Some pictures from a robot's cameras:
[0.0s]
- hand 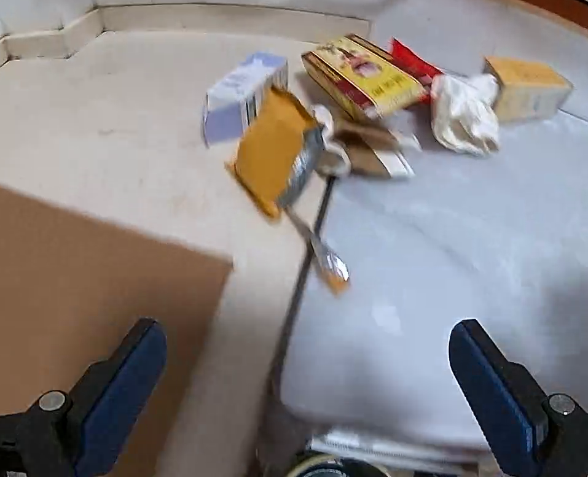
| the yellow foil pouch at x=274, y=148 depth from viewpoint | 23.6 cm. |
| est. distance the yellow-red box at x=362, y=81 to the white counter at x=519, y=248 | 17.2 cm. |
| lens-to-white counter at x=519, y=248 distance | 25.1 cm. |
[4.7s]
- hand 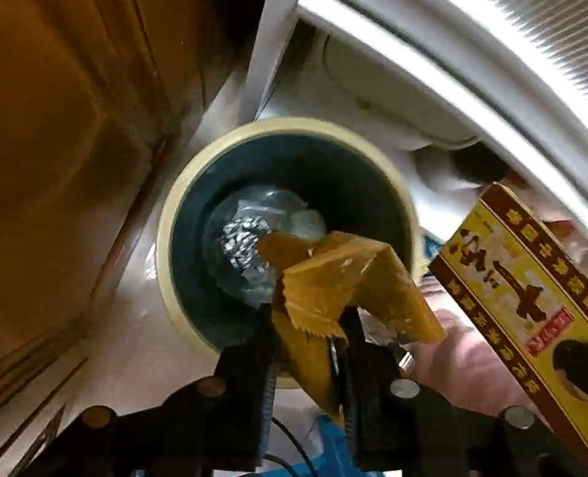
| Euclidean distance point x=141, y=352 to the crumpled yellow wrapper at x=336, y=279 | 48.7 cm. |
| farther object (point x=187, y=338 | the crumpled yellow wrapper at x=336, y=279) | Point x=187, y=338. |
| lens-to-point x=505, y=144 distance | 17.7 cm. |
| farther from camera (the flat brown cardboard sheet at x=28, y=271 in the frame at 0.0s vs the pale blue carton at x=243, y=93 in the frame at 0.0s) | The pale blue carton. |
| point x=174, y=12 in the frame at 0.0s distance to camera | 42.5 cm. |
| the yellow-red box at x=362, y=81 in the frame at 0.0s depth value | 25.4 cm. |
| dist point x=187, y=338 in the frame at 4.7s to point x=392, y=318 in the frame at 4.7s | 22.2 cm. |
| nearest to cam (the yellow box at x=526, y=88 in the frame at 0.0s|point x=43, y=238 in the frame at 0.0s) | Point x=43, y=238 in the frame at 0.0s. |
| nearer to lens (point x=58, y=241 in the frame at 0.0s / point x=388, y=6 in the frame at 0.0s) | Point x=58, y=241 in the frame at 0.0s. |
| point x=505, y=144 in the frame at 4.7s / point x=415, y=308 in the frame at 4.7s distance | 12.3 cm. |
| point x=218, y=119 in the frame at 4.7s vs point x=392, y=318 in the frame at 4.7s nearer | Point x=392, y=318 in the frame at 4.7s. |
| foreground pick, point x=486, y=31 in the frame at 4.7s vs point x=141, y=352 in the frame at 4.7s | Point x=486, y=31 in the frame at 4.7s. |
